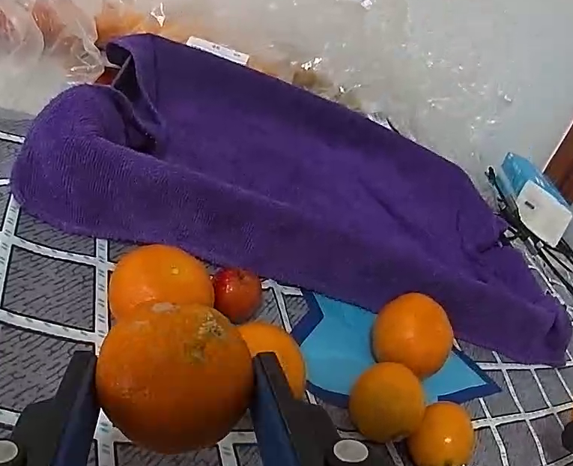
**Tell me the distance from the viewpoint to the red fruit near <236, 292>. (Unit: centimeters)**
18.8

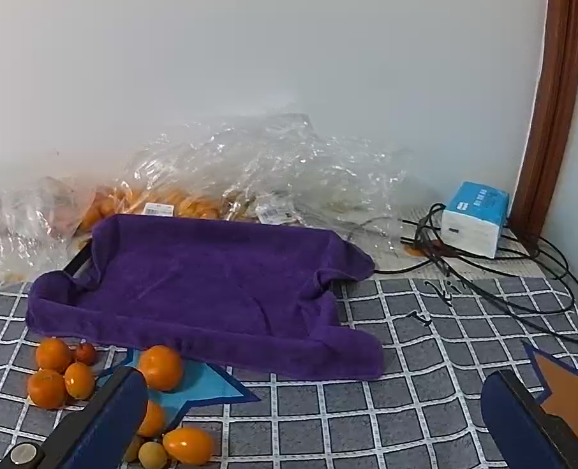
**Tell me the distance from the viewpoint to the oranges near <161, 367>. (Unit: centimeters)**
32.4

